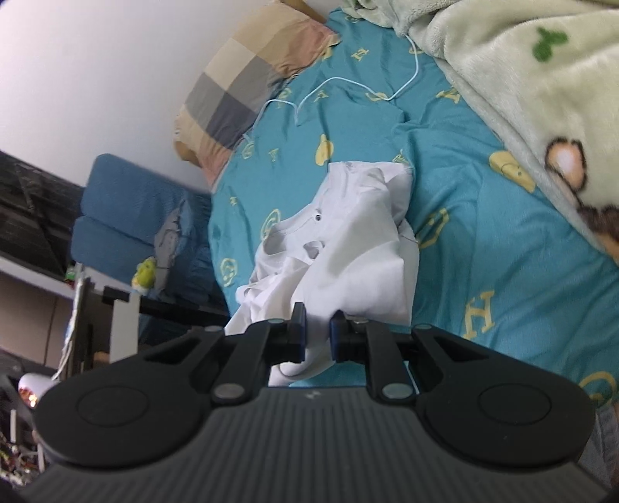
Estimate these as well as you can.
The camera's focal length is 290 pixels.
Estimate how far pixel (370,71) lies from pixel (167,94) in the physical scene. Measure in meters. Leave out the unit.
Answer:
0.939
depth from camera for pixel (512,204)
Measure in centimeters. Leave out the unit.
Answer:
27.1
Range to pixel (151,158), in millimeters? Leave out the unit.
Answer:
1206
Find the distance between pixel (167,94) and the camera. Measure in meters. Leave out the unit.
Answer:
1.033
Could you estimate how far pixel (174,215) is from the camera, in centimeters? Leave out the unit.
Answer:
127.4
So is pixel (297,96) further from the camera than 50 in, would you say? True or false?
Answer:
false
